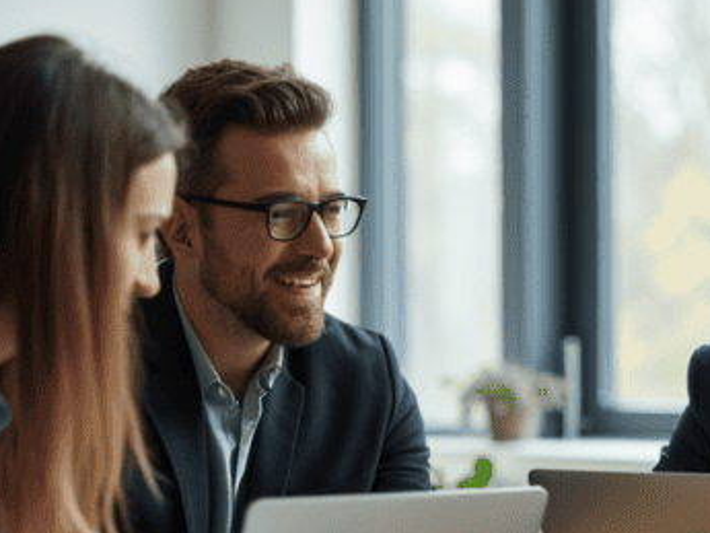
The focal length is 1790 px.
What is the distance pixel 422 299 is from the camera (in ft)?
16.5

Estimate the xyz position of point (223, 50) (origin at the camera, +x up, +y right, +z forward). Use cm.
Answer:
(58, -35, 495)

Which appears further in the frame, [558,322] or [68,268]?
[558,322]

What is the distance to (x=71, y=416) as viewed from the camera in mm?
1737

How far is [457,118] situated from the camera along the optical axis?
498 centimetres

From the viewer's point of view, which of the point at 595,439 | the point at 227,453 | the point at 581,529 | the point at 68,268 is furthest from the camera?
the point at 595,439

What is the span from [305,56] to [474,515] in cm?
317

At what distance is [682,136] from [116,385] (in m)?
3.13

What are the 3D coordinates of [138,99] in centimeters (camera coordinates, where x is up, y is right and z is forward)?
(16, -21, 179)

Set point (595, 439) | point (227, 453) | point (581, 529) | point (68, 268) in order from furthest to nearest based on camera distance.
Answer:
point (595, 439), point (227, 453), point (581, 529), point (68, 268)

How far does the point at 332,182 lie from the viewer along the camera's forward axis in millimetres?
2635

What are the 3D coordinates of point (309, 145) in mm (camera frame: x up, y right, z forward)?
(172, -62, 2599)

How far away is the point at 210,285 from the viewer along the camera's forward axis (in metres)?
2.59

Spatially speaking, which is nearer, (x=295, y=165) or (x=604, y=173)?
(x=295, y=165)

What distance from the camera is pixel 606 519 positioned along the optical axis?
1.97 metres

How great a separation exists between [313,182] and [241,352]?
0.26 m

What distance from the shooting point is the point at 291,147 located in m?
2.58

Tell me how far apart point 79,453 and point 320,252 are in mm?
821

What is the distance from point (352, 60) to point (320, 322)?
2.54 meters

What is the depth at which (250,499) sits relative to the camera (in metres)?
2.52

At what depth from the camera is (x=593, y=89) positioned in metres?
4.82

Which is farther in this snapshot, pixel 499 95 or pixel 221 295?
pixel 499 95

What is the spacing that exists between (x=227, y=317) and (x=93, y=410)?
839 millimetres
